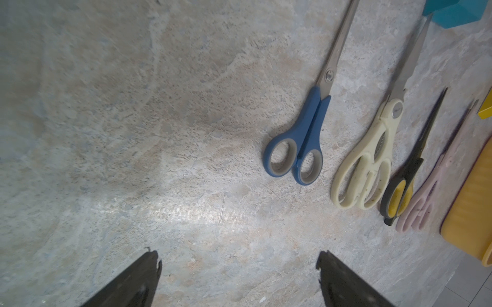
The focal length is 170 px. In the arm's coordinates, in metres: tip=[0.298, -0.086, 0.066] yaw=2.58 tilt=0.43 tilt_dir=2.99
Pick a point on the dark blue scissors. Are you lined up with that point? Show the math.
Dark blue scissors: at (301, 136)
Where the gripper would land: (213, 205)
Gap right in the picture: about 0.077 m
Gap up in the picture: about 0.051 m
Picture right, in the arm's axes = (cos(yaw), sin(yaw)) = (cos(2.58), sin(2.58)) = (-0.846, 0.533)
Picture up, in the arm's axes = (-sin(yaw), cos(yaw)) = (-0.533, -0.846)
Move = gap right * picture right + gap up * picture up = 0.077 * (-0.846, 0.533) + 0.051 * (-0.533, -0.846) = (-0.092, -0.002) m
Goal = tip + move = (0.298, -0.086) + (-0.092, -0.002) = (0.206, -0.088) m
Distance to move = sqrt((-0.092)^2 + (-0.002)^2) = 0.092 m
Lined up (within 0.02 m)? 0.092 >= 0.02, so no
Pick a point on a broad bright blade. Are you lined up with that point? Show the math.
Broad bright blade: at (410, 63)
Where the gripper would land: (213, 205)
Gap right in the picture: about 0.205 m
Gap up in the picture: about 0.112 m
Picture right, in the arm's axes = (cos(yaw), sin(yaw)) = (cos(2.58), sin(2.58)) = (-0.846, 0.533)
Picture up, in the arm's axes = (-sin(yaw), cos(yaw)) = (-0.533, -0.846)
Move = gap right * picture right + gap up * picture up = 0.205 * (-0.846, 0.533) + 0.112 * (-0.533, -0.846) = (-0.233, 0.015) m
Goal = tip + move = (0.298, -0.086) + (-0.233, 0.015) = (0.065, -0.071) m
Distance to move = sqrt((-0.233)^2 + 0.015^2) = 0.233 m
Lined up (within 0.02 m)? 0.233 >= 0.02, so no
